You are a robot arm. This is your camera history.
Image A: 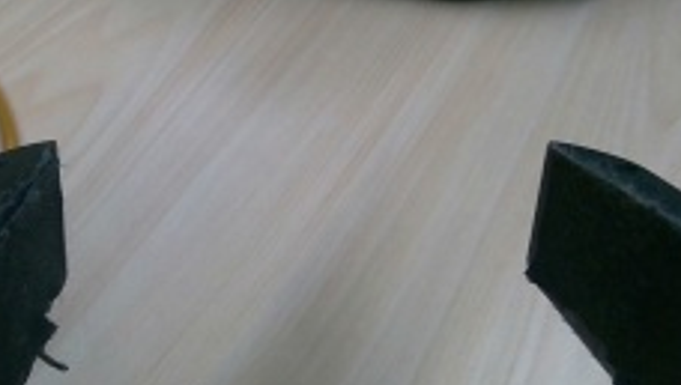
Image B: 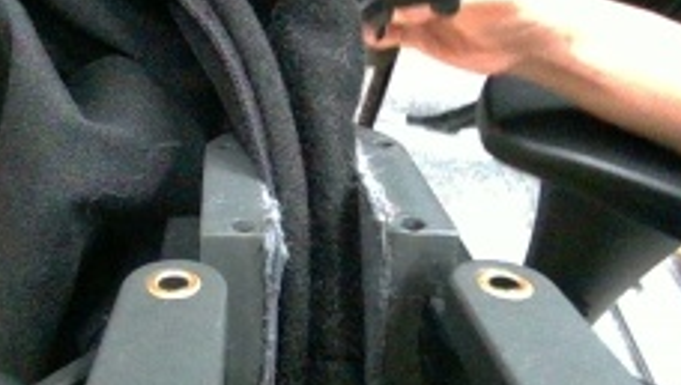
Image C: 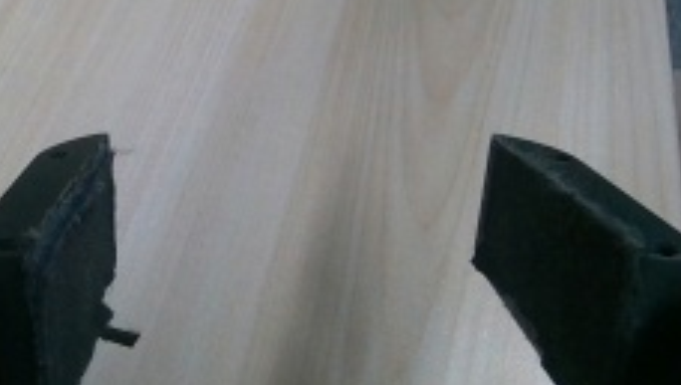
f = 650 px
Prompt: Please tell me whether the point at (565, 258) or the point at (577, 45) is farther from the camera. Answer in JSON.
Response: {"result": "point at (577, 45)"}

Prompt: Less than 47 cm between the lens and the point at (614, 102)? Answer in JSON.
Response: {"result": true}

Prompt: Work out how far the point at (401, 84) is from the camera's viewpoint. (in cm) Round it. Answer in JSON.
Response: {"result_cm": 21}

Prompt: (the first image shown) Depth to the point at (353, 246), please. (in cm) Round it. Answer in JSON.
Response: {"result_cm": 20}

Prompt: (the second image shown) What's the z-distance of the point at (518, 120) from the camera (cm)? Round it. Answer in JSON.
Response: {"result_cm": 39}

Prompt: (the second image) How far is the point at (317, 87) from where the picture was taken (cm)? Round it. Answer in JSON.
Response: {"result_cm": 9}

